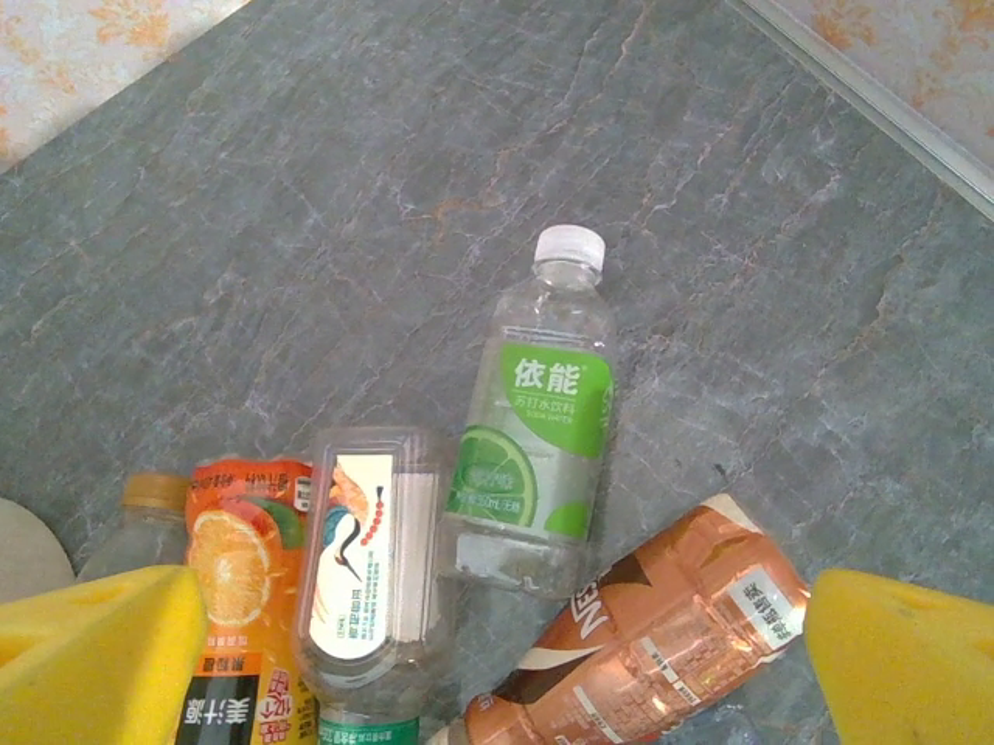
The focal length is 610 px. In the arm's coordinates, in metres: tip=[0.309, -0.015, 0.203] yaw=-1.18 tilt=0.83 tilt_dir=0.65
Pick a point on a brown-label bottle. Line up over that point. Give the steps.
Brown-label bottle: at (653, 637)
Going straight down, the gripper lands at: (608, 586)
Gap right in the picture ≈ 0.016 m
Gap up in the picture ≈ -0.016 m
Picture right, in the arm's axes = (cos(yaw), sin(yaw)) = (cos(-1.18), sin(-1.18)) = (0.381, -0.925)
Picture up, in the arm's axes = (-sin(yaw), cos(yaw)) = (0.925, 0.381)
Move = gap right × picture right + gap up × picture up = 0.016 × (0.381, -0.925) + (-0.016) × (0.925, 0.381) = (-0.009, -0.021) m
New position = tip + move = (0.309, -0.015) + (-0.009, -0.021) = (0.300, -0.036) m
Length of the move = √((-0.009)² + (-0.021)²) = 0.023 m
Already lined up (within 0.02 m)? 0.023 ≥ 0.02, so no
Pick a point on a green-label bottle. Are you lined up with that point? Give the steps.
Green-label bottle: at (536, 419)
Going straight down, the gripper lands at: (608, 586)
Gap right in the picture ≈ -0.023 m
Gap up in the picture ≈ 0.062 m
Picture right, in the arm's axes = (cos(yaw), sin(yaw)) = (cos(-1.18), sin(-1.18)) = (0.381, -0.925)
Picture up, in the arm's axes = (-sin(yaw), cos(yaw)) = (0.925, 0.381)
Move = gap right × picture right + gap up × picture up = -0.023 × (0.381, -0.925) + 0.062 × (0.925, 0.381) = (0.049, 0.045) m
New position = tip + move = (0.309, -0.015) + (0.049, 0.045) = (0.358, 0.030) m
Length of the move = √(0.049² + 0.045²) = 0.067 m
Lined up (within 0.02 m)? 0.067 ≥ 0.02, so no
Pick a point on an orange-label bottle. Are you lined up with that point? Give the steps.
Orange-label bottle: at (241, 590)
Going straight down, the gripper lands at: (608, 586)
Gap right in the picture ≈ -0.146 m
Gap up in the picture ≈ -0.003 m
Picture right, in the arm's axes = (cos(yaw), sin(yaw)) = (cos(-1.18), sin(-1.18)) = (0.381, -0.925)
Picture up, in the arm's axes = (-sin(yaw), cos(yaw)) = (0.925, 0.381)
Move = gap right × picture right + gap up × picture up = -0.146 × (0.381, -0.925) + (-0.003) × (0.925, 0.381) = (-0.058, 0.134) m
New position = tip + move = (0.309, -0.015) + (-0.058, 0.134) = (0.251, 0.119) m
Length of the move = √((-0.058)² + 0.134²) = 0.146 m
Lined up (within 0.02 m)? 0.146 ≥ 0.02, so no
